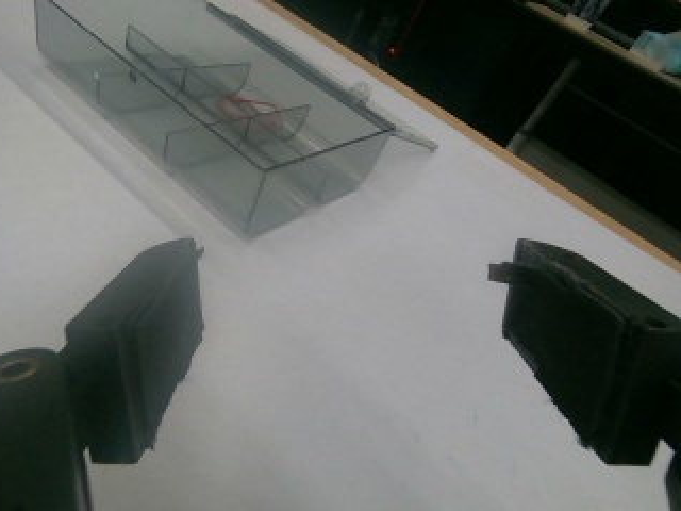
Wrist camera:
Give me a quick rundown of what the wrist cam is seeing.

Two black gripper fingers are open over a white tabletop. A clear, smoky plastic container with dividers sits toward the upper left, with something thin and red in or behind it. Past the wood-coloured table edge the background is dark, with a small red light showing.

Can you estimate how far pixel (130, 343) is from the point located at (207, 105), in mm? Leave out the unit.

271

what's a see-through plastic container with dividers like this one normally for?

It's normally used to keep small items sorted in separate compartments.

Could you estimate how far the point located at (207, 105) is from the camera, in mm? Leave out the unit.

305

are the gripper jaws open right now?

Yes, they're open.

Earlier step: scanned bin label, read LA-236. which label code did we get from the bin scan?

The bin label scan read LA-236.

